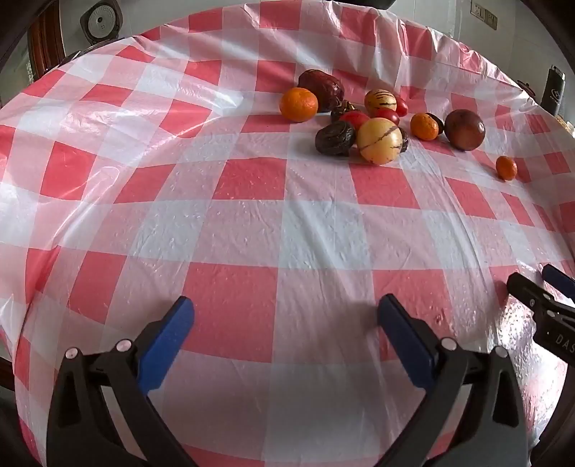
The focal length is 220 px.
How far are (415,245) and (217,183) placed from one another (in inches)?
6.35

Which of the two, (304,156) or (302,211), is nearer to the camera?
(302,211)

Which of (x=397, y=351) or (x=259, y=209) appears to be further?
(x=259, y=209)

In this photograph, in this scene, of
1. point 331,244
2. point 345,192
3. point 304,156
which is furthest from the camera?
point 304,156

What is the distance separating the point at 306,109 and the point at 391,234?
6.73 inches

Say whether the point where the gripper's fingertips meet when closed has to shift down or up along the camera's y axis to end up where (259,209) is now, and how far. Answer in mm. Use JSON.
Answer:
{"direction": "up", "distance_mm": 54}

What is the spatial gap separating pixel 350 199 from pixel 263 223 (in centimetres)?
6.9

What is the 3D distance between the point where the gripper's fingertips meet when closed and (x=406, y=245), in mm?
89

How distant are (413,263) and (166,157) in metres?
0.253

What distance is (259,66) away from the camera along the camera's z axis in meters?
0.252

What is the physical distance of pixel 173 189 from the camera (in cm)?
17.3

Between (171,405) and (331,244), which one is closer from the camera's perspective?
(171,405)

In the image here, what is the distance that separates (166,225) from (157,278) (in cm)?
4.5

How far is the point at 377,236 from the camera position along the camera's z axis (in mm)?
142

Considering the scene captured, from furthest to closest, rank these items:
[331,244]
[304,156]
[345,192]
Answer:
1. [304,156]
2. [345,192]
3. [331,244]

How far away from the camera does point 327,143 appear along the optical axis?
185 mm

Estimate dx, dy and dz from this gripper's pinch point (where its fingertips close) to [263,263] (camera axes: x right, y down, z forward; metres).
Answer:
(-0.013, -0.019, 0.000)

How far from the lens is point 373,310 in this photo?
0.112 meters

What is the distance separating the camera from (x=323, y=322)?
0.358ft

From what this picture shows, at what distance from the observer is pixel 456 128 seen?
0.211 m

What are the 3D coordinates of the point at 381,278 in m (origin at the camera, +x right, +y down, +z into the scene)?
(0.057, 0.025, 0.123)

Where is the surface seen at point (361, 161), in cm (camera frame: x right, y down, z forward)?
(7.1, -7.1, 19.4)

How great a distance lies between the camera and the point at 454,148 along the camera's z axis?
23.6 cm

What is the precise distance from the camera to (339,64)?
0.247 meters

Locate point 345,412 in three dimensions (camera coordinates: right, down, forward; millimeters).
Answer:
(29, 86, 80)

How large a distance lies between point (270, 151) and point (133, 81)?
20.9cm

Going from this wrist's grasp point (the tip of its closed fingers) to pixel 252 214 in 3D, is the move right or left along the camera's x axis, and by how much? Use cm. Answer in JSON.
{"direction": "left", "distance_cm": 2.4}
